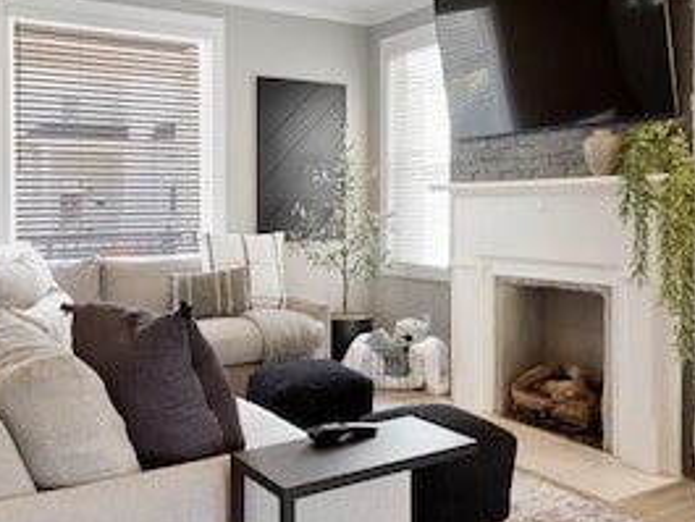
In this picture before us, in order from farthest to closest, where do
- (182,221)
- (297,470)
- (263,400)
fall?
(182,221)
(263,400)
(297,470)

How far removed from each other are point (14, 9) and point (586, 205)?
11.5 ft

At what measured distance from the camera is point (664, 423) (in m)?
3.29

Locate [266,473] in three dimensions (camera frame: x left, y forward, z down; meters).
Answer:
(0.17, 1.55, 0.43)

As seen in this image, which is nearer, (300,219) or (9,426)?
(9,426)

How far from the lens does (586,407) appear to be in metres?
3.82

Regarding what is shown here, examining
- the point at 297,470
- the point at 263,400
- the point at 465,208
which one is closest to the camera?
the point at 297,470

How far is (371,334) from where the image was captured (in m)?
4.88

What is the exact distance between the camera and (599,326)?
3.96 meters

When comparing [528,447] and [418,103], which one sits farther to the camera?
[418,103]

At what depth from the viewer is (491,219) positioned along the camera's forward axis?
411 centimetres

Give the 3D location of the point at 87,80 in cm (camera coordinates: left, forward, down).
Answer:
(169, 476, -119)

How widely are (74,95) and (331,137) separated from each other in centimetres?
189

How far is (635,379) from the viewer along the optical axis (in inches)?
133

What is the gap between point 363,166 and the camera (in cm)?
583

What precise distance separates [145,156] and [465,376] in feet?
8.44

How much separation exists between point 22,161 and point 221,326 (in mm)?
1666

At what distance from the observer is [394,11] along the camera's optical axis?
5.49 m

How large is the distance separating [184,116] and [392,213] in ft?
5.57

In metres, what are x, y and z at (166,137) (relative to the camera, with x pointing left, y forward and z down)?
(1.25, 5.08, -0.87)

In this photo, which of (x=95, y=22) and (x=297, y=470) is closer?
(x=297, y=470)

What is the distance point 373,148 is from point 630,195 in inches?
113

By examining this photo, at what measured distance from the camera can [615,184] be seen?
10.9 feet
